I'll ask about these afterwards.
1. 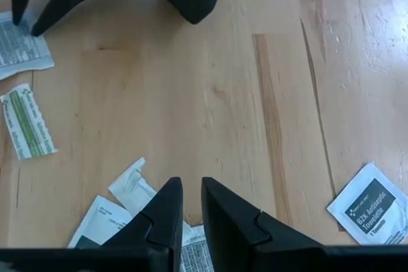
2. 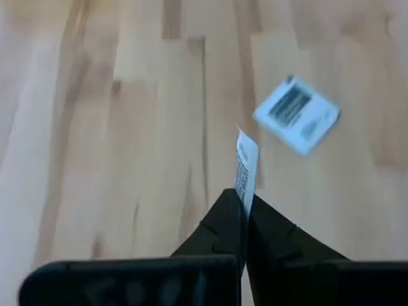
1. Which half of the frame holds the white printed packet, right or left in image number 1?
right
